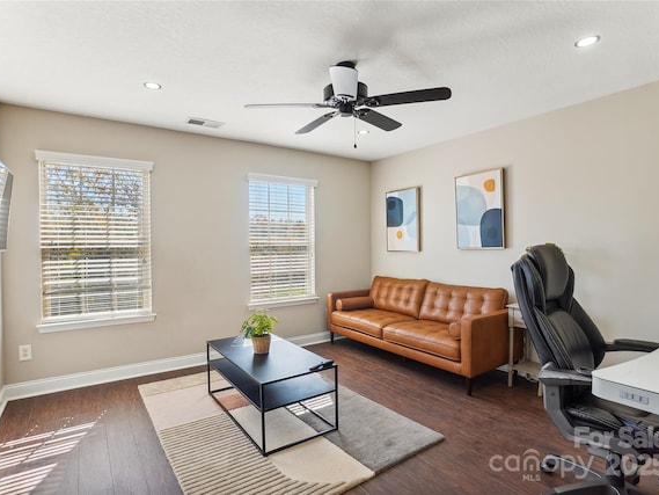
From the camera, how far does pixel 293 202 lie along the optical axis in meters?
4.88

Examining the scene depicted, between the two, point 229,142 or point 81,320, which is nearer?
point 81,320

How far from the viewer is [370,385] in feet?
11.6

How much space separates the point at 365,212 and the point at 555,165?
8.63 feet

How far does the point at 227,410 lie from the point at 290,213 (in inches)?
103

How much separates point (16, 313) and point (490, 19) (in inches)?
169

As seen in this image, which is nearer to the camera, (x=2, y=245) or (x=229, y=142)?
(x=2, y=245)

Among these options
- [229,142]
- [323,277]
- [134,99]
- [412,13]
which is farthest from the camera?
[323,277]

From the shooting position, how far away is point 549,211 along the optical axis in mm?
3587

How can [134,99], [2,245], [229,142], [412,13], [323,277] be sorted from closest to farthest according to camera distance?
[412,13] → [2,245] → [134,99] → [229,142] → [323,277]

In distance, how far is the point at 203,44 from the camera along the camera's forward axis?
2.27 m

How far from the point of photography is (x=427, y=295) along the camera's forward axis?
444cm

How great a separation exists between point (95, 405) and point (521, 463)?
10.7 feet

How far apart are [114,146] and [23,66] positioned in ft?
3.78

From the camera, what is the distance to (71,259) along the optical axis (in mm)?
3430

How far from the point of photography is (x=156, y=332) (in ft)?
12.7

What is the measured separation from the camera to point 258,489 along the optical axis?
6.59 ft

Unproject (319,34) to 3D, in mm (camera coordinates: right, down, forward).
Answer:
(-63, -1257, 2165)

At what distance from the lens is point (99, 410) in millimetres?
2969

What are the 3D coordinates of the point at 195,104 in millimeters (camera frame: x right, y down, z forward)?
(-1200, -1271, 3254)

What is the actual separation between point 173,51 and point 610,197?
3.61 meters

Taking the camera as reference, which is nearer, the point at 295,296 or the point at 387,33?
the point at 387,33

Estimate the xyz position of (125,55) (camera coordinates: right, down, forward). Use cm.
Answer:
(-133, -126, 237)
